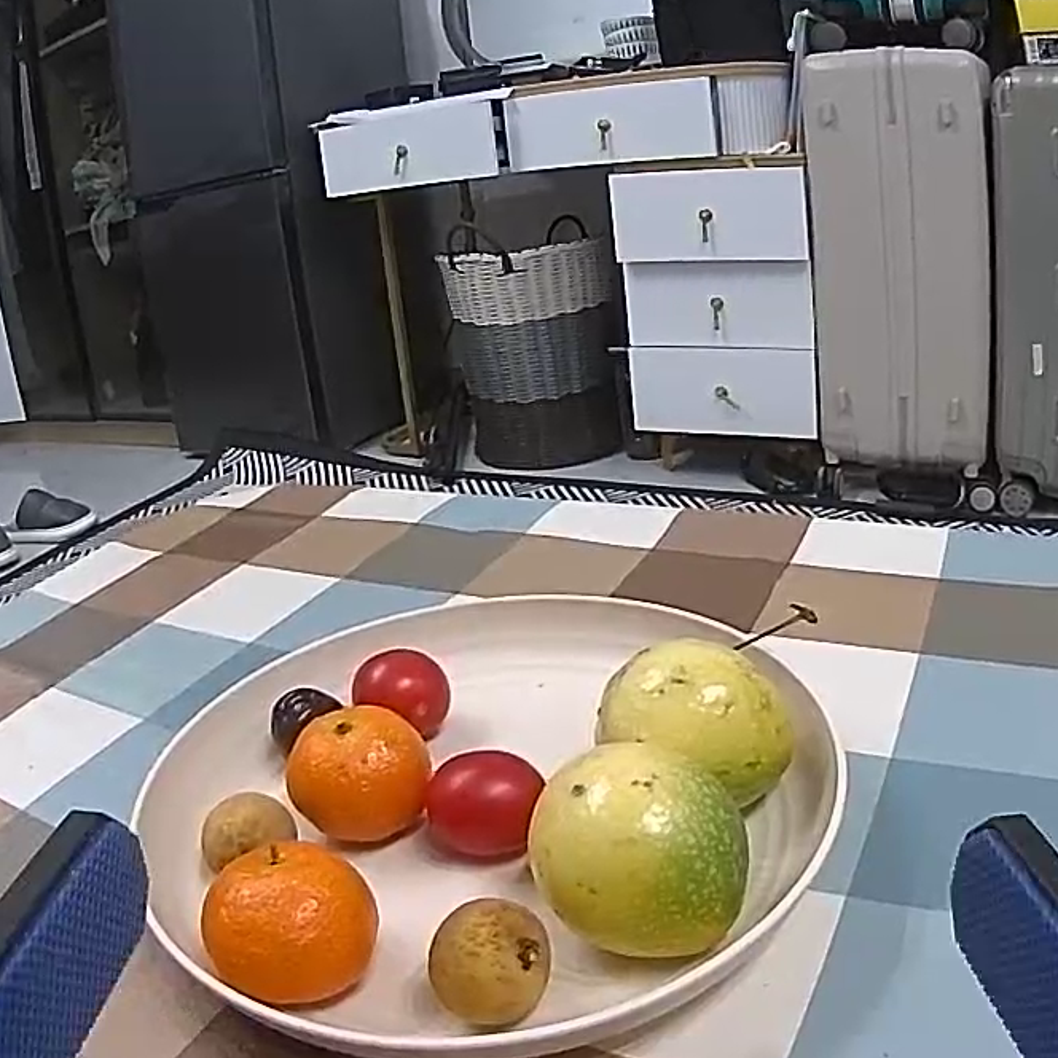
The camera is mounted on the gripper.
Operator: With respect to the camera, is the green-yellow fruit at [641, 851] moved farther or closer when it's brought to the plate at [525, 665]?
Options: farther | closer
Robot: farther
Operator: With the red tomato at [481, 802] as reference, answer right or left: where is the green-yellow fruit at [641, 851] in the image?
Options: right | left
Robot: right
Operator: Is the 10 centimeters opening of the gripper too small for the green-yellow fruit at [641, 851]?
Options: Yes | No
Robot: No
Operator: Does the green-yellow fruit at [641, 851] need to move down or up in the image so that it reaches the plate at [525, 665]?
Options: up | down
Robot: up
